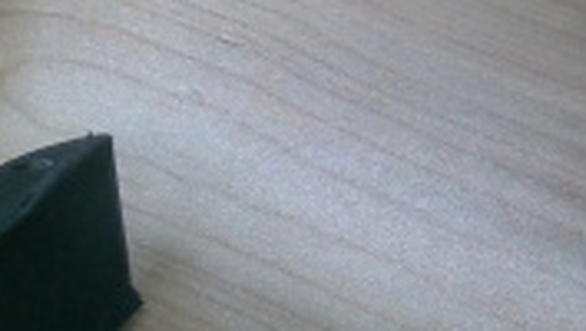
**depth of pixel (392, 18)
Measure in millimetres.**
113 millimetres

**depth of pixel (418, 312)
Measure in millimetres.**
95 millimetres

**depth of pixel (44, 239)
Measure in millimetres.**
73 millimetres

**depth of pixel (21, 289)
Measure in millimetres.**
71 millimetres

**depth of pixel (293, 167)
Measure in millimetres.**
106 millimetres

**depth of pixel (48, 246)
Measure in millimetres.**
74 millimetres

